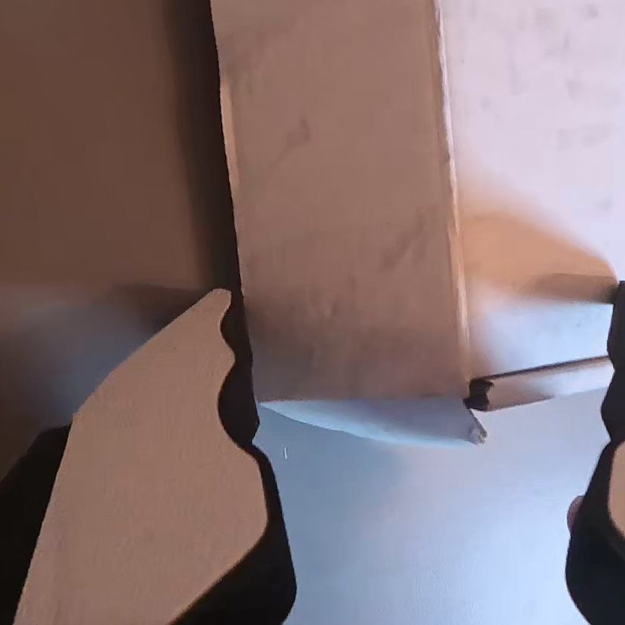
- What's the range from the camera to the spot at (601, 104)? A rough figure will do.
- It's 0.13m away.
- Tell me whether the spot at (227, 419) is closer to the camera than the spot at (491, 177). Yes or no?
- yes
- What is the depth value of the spot at (610, 61)? A rough figure will do.
- It's about 0.13m away.
